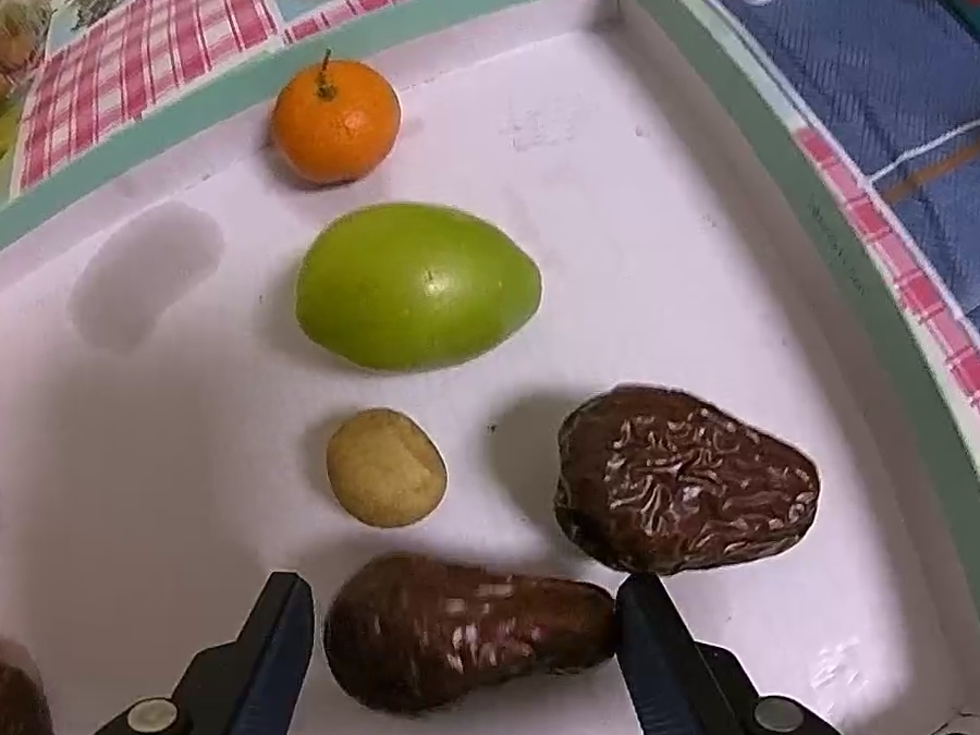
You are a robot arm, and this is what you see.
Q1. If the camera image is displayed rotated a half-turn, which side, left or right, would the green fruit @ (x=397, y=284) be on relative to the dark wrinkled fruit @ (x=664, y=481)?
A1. Right

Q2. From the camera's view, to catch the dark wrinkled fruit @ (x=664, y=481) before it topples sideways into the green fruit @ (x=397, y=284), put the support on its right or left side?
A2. Left

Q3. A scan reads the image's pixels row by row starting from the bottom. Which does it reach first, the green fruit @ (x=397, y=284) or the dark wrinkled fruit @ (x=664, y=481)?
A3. The dark wrinkled fruit

